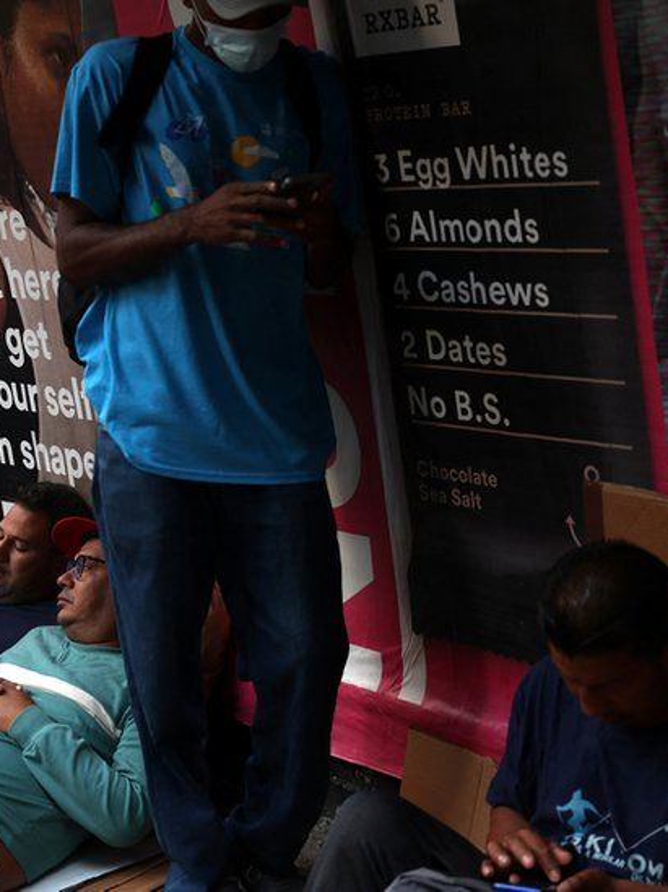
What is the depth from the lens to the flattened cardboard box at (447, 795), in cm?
375.0
